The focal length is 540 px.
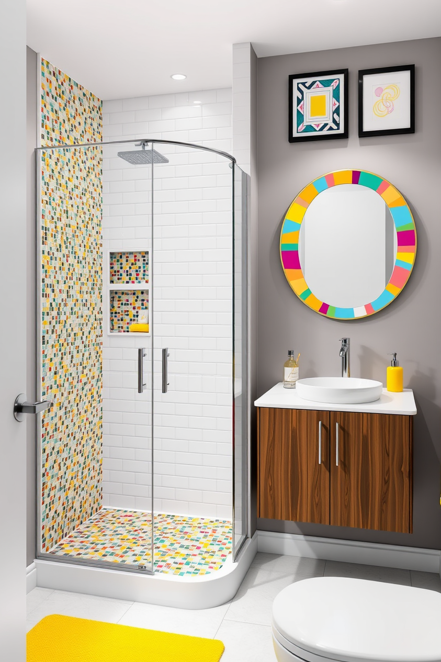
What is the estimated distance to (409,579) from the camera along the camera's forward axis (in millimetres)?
2621

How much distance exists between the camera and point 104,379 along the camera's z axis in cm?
260

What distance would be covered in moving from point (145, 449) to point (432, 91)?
7.50 ft

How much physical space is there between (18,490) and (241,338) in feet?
5.65

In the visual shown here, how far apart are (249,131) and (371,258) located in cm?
92

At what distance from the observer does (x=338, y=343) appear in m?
2.89

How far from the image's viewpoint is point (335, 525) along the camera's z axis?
8.50 feet

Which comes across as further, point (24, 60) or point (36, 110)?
point (36, 110)

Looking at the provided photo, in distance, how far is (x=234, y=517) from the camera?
2.68 m

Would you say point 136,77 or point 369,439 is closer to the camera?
point 369,439

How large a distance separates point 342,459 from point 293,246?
3.87ft

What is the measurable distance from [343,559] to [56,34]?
3.07m

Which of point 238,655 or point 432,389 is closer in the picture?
point 238,655

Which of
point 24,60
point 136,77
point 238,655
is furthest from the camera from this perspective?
point 136,77

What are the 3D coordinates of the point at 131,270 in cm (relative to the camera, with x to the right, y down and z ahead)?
(-43, -29, 261)

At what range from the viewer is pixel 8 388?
1138 mm

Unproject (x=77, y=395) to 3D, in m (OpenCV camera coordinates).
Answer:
(-0.70, 0.32, 2.65)

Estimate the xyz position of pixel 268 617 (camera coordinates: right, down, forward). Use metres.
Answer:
(0.21, 1.26, 2.32)

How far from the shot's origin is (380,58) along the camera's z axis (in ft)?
9.32

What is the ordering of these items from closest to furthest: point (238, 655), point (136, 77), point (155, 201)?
point (238, 655) → point (155, 201) → point (136, 77)

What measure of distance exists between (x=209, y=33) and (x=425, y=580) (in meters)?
2.92

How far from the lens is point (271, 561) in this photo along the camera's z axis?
2.86 m

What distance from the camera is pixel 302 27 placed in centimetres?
270
